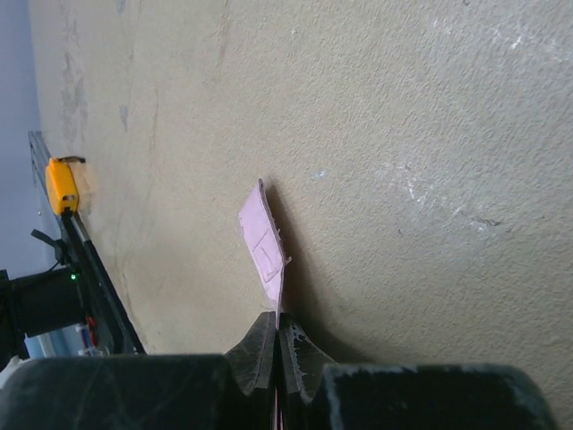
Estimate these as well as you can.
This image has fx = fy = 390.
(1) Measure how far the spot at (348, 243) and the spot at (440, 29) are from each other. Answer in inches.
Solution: That's roughly 2.5 in.
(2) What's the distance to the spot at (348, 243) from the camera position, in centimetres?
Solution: 12.1 cm or so.
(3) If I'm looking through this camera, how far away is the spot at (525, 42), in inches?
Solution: About 3.0 in from the camera.
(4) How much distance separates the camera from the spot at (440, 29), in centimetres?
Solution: 8.8 cm, roughly.
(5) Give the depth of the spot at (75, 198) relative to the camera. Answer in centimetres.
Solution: 42.5 cm or so.
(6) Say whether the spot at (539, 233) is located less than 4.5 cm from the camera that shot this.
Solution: No
